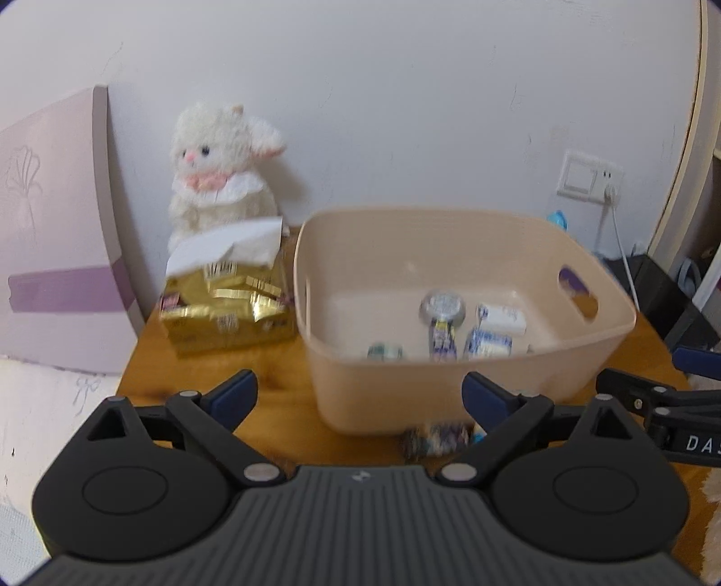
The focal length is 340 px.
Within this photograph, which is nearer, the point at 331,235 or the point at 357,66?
the point at 331,235

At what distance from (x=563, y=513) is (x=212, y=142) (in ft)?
1.438

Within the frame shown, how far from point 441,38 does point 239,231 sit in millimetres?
393

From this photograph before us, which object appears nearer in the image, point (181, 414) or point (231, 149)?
point (181, 414)

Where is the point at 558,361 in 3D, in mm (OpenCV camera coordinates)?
(143, 50, 211)

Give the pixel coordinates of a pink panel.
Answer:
(54,226)

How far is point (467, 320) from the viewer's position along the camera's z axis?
385mm

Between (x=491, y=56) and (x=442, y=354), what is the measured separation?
1.457 feet

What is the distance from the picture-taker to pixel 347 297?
15.83 inches

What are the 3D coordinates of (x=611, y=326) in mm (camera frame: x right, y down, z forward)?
(243, 32, 260)

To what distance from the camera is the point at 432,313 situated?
36.9cm

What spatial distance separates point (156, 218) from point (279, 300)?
36.6cm

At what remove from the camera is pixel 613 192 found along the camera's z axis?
523 millimetres

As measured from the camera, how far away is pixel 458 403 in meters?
0.230

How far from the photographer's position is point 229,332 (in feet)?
1.043

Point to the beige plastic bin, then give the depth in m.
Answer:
(451, 370), 0.195 m

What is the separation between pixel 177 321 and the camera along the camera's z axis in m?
0.291

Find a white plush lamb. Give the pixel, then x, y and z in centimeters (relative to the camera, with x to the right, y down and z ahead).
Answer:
[221,176], at (-17.5, -14.5, 37.6)

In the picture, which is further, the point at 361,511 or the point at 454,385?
the point at 454,385

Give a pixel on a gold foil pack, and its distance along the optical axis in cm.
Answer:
(225, 311), 30.6 cm

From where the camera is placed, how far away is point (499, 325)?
14.37 inches
